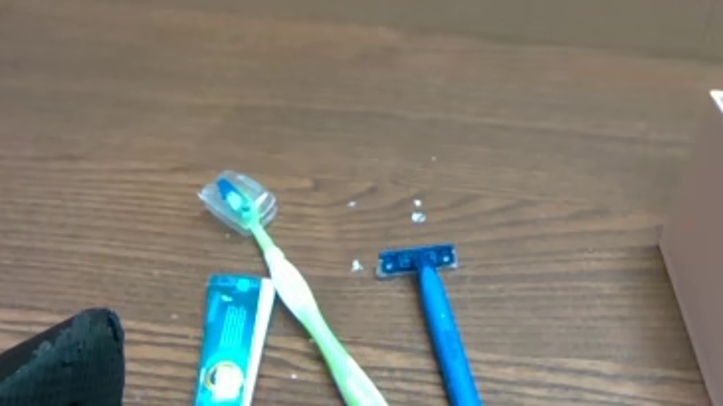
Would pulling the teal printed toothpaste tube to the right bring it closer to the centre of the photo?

Yes.

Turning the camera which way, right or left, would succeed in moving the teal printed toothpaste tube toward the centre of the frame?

Left.

